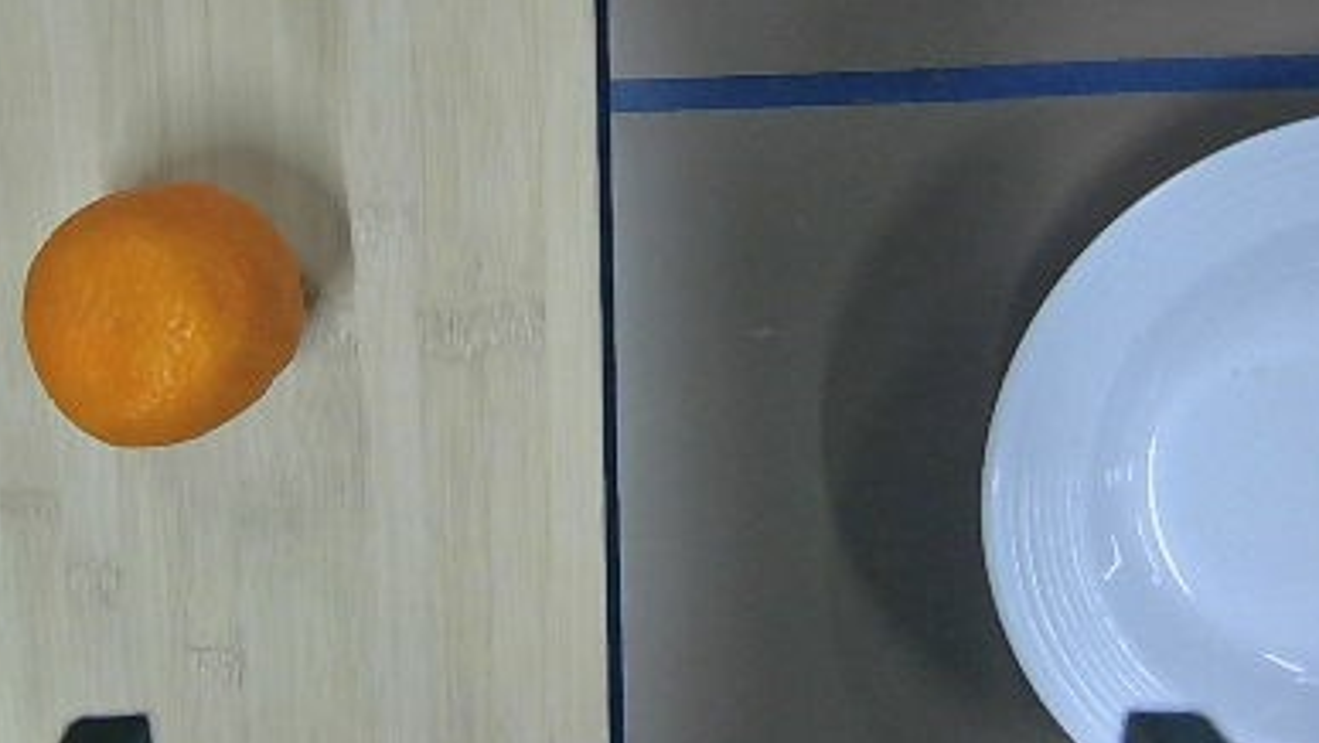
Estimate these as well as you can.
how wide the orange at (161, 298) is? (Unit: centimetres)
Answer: I'd estimate 8 cm.
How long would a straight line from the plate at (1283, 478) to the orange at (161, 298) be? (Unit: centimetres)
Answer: Somewhere around 34 cm.
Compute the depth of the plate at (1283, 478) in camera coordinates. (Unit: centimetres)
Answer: Maybe 48 cm.
